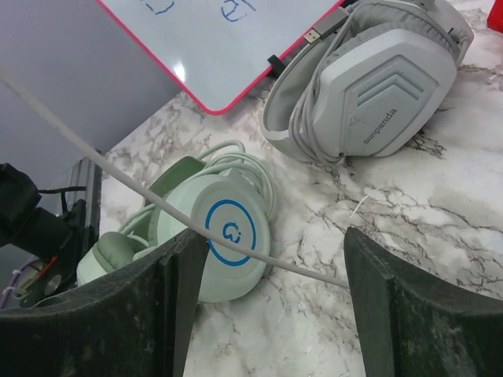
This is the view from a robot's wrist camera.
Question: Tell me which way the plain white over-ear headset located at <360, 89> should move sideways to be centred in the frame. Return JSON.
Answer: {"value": "left"}

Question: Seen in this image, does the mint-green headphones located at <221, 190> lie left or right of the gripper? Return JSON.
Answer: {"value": "left"}

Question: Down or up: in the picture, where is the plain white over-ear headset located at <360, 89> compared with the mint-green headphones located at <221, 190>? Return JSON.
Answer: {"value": "up"}

